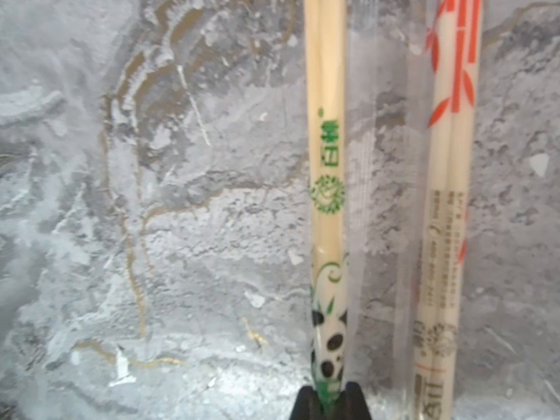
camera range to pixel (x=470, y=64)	9.2 cm.
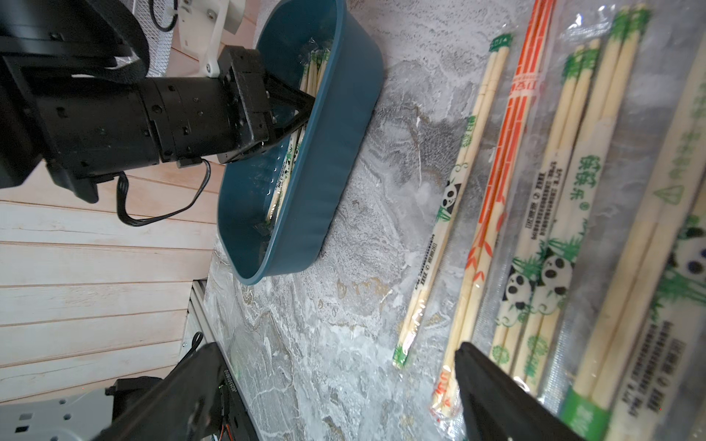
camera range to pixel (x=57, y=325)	46.9 cm.
